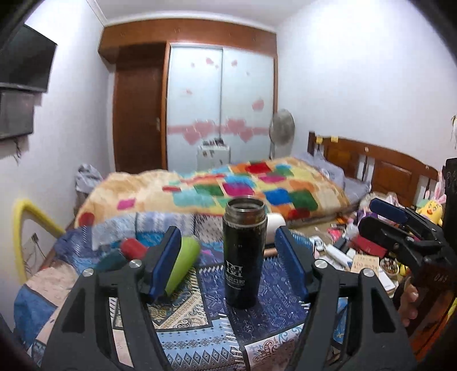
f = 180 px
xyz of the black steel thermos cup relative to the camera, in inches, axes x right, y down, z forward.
(0.8, 1.6, 8.5)

